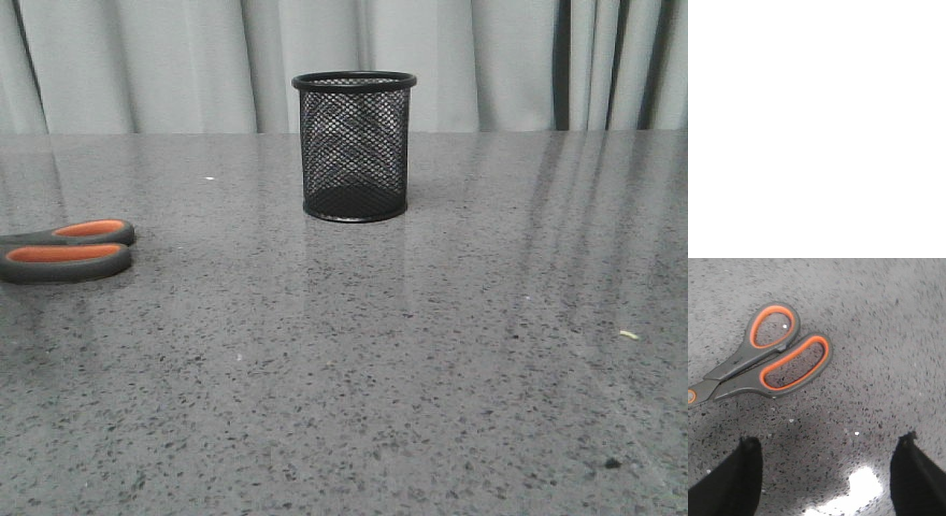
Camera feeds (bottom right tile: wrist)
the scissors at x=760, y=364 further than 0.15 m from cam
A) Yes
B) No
A
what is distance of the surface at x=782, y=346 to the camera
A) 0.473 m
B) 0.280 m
B
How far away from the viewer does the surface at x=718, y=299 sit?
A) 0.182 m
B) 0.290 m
B
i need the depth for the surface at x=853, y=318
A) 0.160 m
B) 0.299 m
B
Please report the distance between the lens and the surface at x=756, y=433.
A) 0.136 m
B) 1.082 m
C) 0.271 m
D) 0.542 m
C
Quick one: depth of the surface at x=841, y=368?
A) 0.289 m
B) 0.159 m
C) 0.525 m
A
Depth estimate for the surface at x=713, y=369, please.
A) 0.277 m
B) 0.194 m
A
